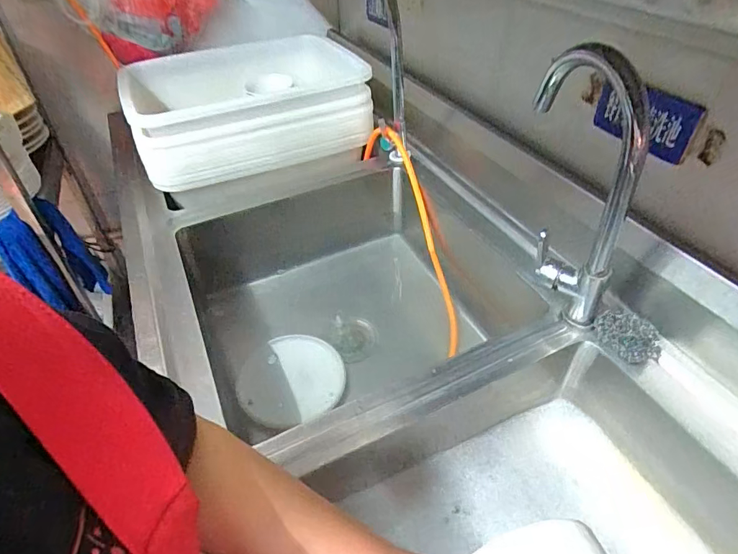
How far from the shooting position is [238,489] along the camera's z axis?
0.364m

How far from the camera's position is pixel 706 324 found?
1.988 ft

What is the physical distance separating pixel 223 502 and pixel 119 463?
146mm

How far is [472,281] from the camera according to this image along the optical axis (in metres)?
0.902

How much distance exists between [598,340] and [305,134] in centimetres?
71.2

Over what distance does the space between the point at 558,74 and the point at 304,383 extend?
2.131ft

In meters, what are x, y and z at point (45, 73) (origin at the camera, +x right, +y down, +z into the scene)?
(-0.852, -0.535, 1.183)

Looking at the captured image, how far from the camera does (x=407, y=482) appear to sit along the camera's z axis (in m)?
0.651

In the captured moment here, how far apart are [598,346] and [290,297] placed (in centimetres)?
62.0

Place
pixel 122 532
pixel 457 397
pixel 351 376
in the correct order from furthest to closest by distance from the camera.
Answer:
1. pixel 351 376
2. pixel 457 397
3. pixel 122 532

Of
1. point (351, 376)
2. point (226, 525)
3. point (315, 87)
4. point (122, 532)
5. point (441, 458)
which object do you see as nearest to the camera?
point (122, 532)

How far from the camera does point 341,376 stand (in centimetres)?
85.9

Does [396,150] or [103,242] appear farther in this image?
[103,242]

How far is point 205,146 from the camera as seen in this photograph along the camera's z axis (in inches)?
35.56

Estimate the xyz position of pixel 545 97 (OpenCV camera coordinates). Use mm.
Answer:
(241, -245, 611)

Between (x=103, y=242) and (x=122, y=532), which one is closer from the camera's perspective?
(x=122, y=532)

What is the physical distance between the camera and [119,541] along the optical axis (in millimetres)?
233

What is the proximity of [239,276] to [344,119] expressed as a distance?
418 mm

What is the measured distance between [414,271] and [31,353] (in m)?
0.832

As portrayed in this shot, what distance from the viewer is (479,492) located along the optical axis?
0.644 m

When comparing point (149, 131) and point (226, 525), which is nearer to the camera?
point (226, 525)

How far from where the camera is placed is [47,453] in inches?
8.31

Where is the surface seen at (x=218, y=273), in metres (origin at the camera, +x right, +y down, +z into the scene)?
(-0.318, -0.007, 0.953)
